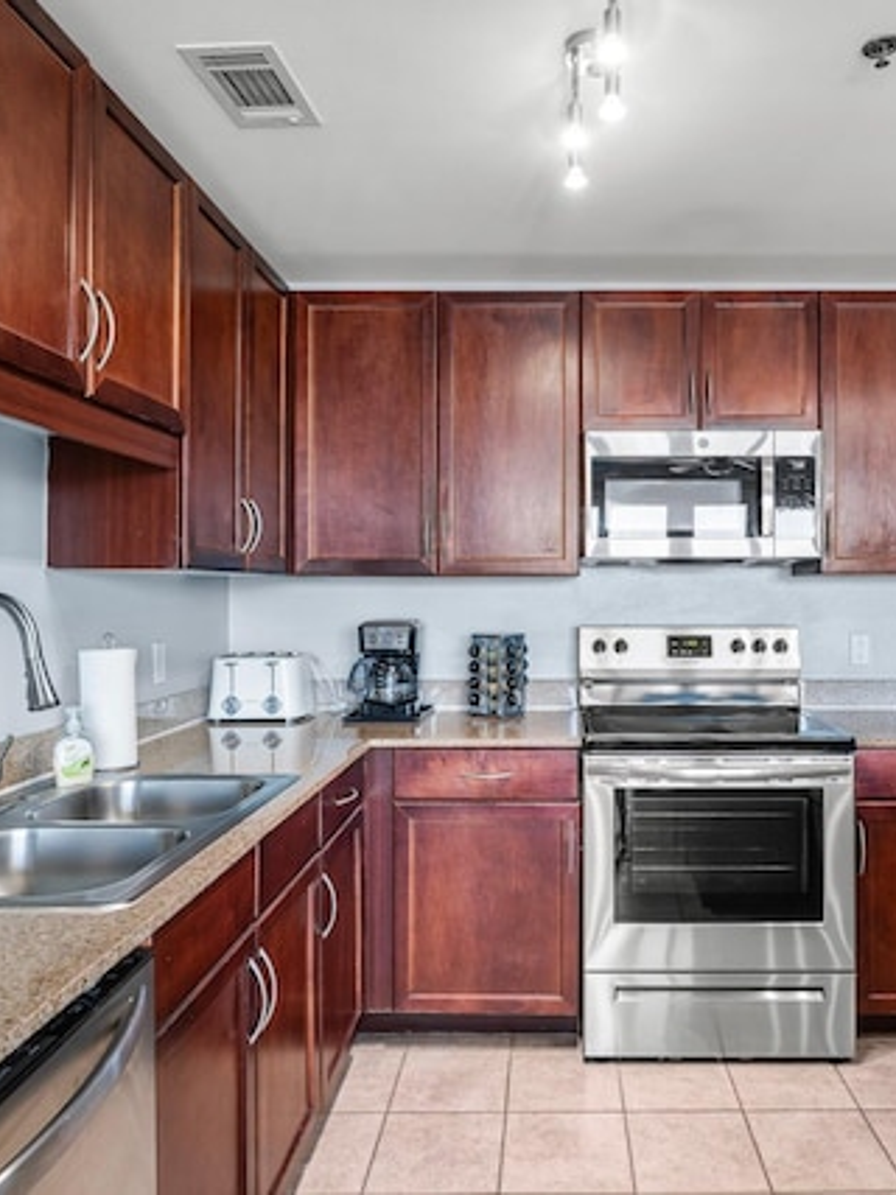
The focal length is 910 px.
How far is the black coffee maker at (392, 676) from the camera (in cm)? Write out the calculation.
Opposite edges: (387, 619), (387, 722)
Actual size ≈ 34.1 cm
Size in the image = 722 - 619 = 103 px
Distance = focal length × actual size / size in the image = 910 × 34.1 / 103 = 301.3 cm
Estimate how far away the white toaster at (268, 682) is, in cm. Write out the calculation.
Opposite edges: (209, 687), (316, 687)
Actual size ≈ 33.8 cm
Size in the image = 316 - 209 = 107 px
Distance = focal length × actual size / size in the image = 910 × 33.8 / 107 = 287.5 cm
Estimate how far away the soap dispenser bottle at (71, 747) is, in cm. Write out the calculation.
Opposite edges: (74, 706), (74, 786)
Actual size ≈ 17.0 cm
Size in the image = 786 - 706 = 80 px
Distance = focal length × actual size / size in the image = 910 × 17.0 / 80 = 193.4 cm
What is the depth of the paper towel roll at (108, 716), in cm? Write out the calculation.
Opposite edges: (107, 647), (108, 771)
Actual size ≈ 28.3 cm
Size in the image = √((108 - 107)² + (771 - 647)²) = 124 px
Distance = focal length × actual size / size in the image = 910 × 28.3 / 124 = 207.7 cm
